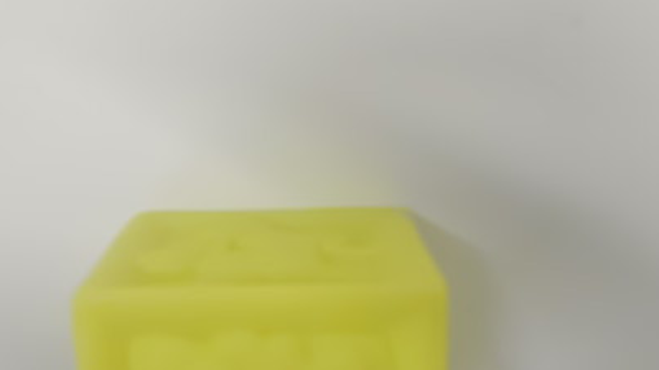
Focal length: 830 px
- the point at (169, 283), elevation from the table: 4 cm
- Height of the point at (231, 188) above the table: 0 cm
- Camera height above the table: 16 cm
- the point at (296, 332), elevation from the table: 5 cm
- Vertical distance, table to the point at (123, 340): 5 cm
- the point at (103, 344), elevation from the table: 5 cm
